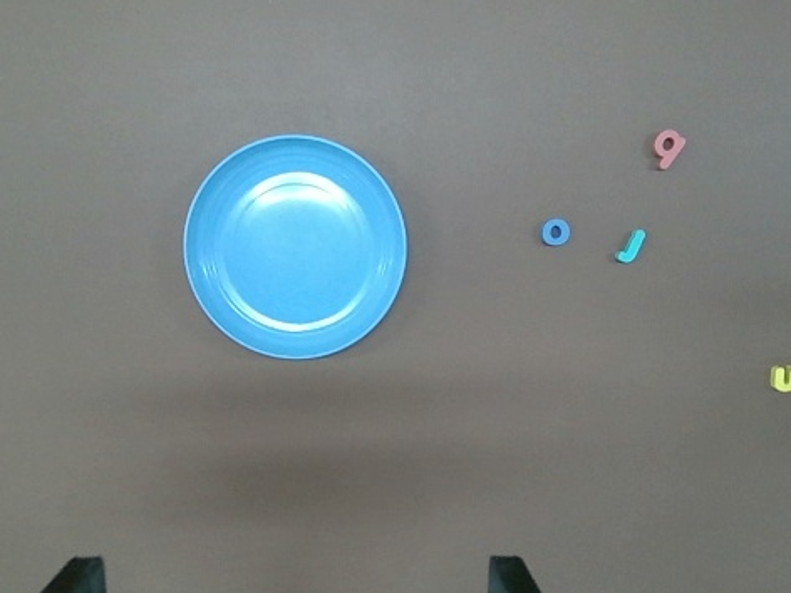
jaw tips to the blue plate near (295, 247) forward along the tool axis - 436 mm
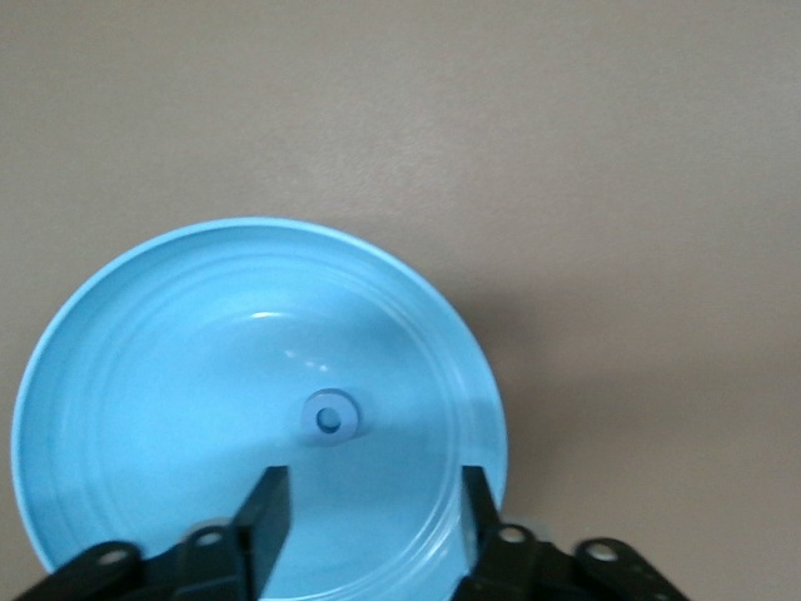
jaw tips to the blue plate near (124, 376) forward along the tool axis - 40 mm
